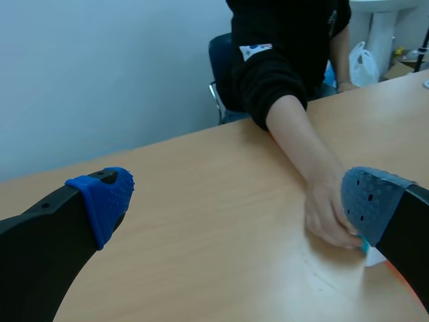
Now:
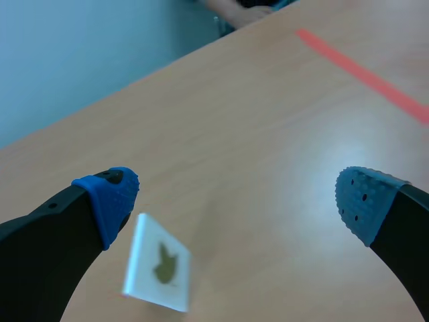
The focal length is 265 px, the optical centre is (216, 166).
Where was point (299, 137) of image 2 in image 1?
[260, 211]
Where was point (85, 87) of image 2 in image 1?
[97, 138]
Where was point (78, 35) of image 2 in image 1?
[103, 98]
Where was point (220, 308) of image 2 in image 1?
out of view
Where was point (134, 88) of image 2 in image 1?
[139, 149]
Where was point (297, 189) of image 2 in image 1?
[250, 251]
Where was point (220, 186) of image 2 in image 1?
[191, 239]
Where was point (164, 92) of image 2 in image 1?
[163, 157]
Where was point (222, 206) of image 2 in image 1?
[190, 256]
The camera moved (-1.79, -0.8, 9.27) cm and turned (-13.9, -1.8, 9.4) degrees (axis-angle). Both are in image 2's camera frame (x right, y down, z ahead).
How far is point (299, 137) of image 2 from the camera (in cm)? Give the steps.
In image 1: (260, 211)
Lens distortion: small
Without the rotation = (260, 211) rotated by (13.9, 1.8, -9.4) degrees = (270, 138)
Shift in x = 270 - 299 = -29 px
Pixels from centre = 270 - 216 = 54 px
Depth = (focal length · move right - pixels from centre · move ahead) / shift = (265 · (-1.79) - 54 · 9.27) / (-29) = (-474.35 - 500.58) / (-29) = -974.93 / (-29) = 33.6 cm
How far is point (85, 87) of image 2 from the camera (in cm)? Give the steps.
In image 1: (97, 138)
Lens distortion: small
Without the rotation = (97, 138) rotated by (13.9, 1.8, -9.4) degrees = (93, 92)
Shift in x = 93 - 85 = 8 px, too small to triangulate
Estimated depth ≈ 79.7 cm
